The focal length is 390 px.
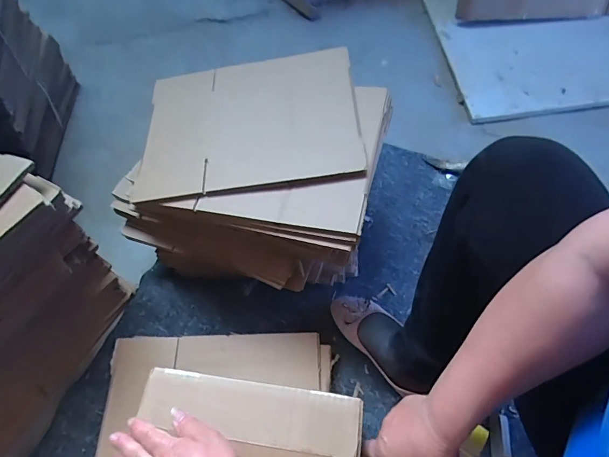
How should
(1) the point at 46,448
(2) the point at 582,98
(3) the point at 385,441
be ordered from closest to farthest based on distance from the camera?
(3) the point at 385,441, (1) the point at 46,448, (2) the point at 582,98

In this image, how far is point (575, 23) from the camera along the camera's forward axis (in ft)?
3.472

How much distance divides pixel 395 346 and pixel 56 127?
1008mm

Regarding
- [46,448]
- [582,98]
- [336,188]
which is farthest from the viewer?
[582,98]

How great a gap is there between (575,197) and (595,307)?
132mm

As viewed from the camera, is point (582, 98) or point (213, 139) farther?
point (582, 98)

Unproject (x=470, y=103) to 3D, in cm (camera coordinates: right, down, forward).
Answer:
(42.6, -32.0, 100.1)

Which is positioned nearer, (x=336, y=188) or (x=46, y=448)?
(x=336, y=188)

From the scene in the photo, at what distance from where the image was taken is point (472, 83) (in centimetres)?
102.8

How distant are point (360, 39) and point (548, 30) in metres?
0.514

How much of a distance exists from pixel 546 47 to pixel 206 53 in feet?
3.255

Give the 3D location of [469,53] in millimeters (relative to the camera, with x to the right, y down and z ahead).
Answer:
(455, -482, 1073)

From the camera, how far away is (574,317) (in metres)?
0.305

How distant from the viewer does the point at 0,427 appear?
684 mm

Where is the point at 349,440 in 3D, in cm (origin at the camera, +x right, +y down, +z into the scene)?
(4.9, 23.0, 42.3)

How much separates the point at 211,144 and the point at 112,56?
0.832 metres

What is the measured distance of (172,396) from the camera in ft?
1.510

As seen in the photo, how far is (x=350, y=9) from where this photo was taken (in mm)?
1321

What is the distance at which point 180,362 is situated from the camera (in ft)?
2.325

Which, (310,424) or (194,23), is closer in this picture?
(310,424)

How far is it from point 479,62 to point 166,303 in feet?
3.319

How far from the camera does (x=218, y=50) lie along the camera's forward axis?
49.23 inches

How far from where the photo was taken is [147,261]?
2.809 ft
